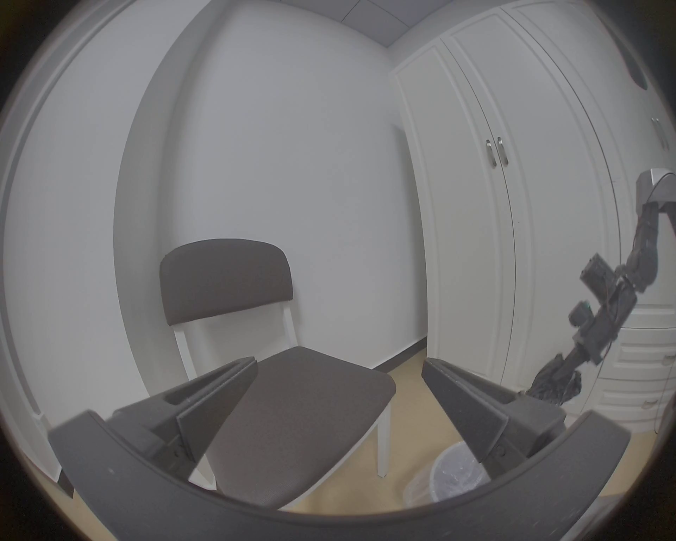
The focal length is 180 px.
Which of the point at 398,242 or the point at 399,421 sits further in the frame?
the point at 398,242

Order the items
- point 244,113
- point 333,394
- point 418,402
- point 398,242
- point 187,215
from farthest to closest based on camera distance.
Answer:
point 398,242 > point 418,402 > point 244,113 > point 187,215 > point 333,394

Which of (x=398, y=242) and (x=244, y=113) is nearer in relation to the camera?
(x=244, y=113)

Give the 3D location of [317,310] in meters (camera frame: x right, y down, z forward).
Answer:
(-0.088, 0.165, 0.761)

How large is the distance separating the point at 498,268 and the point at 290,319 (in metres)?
0.782

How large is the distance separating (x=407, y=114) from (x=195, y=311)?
47.24 inches

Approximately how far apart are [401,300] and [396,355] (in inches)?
13.82

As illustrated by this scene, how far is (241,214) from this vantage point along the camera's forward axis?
592 millimetres

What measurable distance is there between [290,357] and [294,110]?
1032mm

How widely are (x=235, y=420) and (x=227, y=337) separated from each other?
37.4 centimetres

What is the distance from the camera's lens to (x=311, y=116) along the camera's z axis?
2.330 ft

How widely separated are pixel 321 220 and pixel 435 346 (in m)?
0.824

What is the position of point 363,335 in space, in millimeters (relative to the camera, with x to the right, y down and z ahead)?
(128, 326, 897)

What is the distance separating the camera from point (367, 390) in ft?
1.103

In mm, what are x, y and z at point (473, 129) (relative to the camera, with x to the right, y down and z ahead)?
(532, -560, 493)

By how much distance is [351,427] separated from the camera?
0.806 feet

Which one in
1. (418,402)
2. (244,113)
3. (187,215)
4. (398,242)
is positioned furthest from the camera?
(398,242)

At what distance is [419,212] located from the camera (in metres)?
1.142

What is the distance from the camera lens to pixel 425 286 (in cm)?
118.3

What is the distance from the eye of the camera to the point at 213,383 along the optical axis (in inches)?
2.35

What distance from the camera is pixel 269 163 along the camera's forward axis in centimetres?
63.2

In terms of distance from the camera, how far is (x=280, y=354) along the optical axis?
52.0 centimetres

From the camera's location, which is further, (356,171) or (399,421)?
(356,171)
